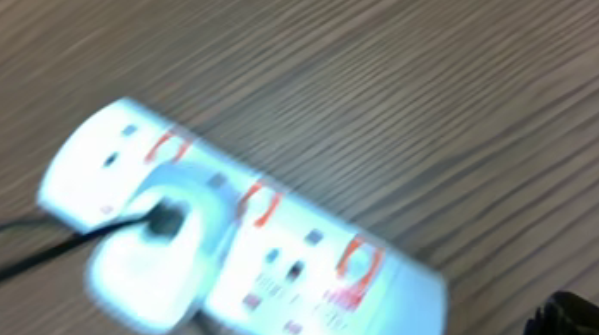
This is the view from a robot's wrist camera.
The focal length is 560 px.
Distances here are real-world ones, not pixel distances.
The distance of the spot at (x=279, y=35) from the spot at (x=21, y=164) is about 16 cm.
Taking depth into account, the spot at (x=395, y=91) and the spot at (x=231, y=320) are 14 cm apart.
Given the spot at (x=231, y=320) and the spot at (x=2, y=73), the farther one from the lens is the spot at (x=2, y=73).
The range from the camera to the spot at (x=233, y=83) is 31 cm.
Seen from the camera, the spot at (x=417, y=244) lies at a depth of 28 cm.
The direct distance between the spot at (x=2, y=73) and the spot at (x=233, y=83) works out to 14 cm.
The estimated depth of the spot at (x=279, y=35) from the camera is 31 cm.
The distance between the camera and the spot at (x=395, y=91) comes out to 29 cm.
